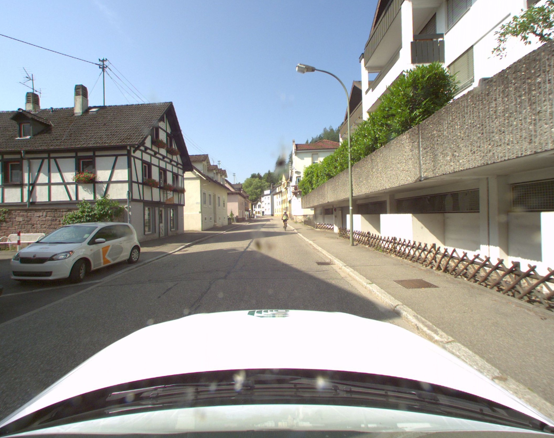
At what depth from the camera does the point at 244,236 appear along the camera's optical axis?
17.6 m

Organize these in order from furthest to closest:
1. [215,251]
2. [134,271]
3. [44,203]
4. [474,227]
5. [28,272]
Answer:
[44,203]
[215,251]
[134,271]
[474,227]
[28,272]

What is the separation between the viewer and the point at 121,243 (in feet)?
25.9

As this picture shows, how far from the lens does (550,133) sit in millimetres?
3294

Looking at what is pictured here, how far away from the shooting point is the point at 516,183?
5.74 meters

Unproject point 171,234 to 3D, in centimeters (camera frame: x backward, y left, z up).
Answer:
(-1852, 785, -114)

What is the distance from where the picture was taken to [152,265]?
8611mm

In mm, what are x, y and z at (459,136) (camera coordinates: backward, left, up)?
(-4781, -3295, 1481)

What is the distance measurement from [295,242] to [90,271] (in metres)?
9.14

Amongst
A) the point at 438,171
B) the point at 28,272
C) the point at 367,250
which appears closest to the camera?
the point at 438,171

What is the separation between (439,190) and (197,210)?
21.1 meters

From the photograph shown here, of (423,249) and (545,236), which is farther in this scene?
(423,249)

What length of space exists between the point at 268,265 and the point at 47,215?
12572 millimetres

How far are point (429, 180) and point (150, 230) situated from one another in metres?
15.4

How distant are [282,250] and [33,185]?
14194mm

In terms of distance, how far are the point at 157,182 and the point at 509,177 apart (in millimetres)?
16718

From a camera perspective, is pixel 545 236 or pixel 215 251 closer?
pixel 545 236

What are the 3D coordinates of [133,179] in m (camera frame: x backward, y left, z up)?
(-13.69, 7.95, 2.13)

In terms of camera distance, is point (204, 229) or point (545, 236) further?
point (204, 229)

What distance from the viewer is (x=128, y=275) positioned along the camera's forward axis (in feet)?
23.5

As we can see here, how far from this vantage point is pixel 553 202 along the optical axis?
5865mm

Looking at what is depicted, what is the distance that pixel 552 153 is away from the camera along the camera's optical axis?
147 inches

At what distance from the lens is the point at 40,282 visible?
5.98 metres
